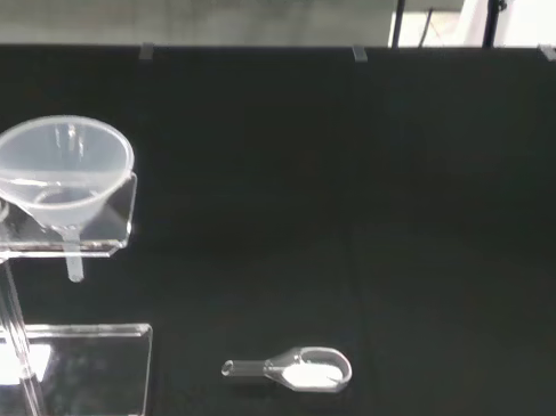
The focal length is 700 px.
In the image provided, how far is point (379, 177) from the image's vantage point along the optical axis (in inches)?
31.35

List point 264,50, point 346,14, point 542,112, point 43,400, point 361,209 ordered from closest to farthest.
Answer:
1. point 43,400
2. point 361,209
3. point 542,112
4. point 264,50
5. point 346,14

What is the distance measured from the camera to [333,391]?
573 millimetres

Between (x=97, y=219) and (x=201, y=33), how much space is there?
33.87 inches

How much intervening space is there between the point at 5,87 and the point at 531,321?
0.681 meters

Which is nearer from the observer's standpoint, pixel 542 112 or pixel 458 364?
pixel 458 364

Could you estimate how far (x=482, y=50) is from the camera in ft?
3.421

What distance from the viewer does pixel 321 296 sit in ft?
2.136

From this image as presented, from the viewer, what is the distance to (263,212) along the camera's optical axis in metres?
0.738

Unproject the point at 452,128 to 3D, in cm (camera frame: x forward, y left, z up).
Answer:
(88.0, -21.6, 10.0)

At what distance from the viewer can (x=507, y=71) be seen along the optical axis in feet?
3.278

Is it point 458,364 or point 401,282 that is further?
point 401,282

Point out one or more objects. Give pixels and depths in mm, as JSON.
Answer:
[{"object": "funnel", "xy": [57, 165], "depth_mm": 460}]

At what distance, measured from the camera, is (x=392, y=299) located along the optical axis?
656 mm

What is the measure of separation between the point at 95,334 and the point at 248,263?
16.1 centimetres

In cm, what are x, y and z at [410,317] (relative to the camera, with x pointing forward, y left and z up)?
(64.1, -12.0, -10.0)

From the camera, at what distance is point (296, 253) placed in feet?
2.276

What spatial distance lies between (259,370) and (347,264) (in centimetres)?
15.7
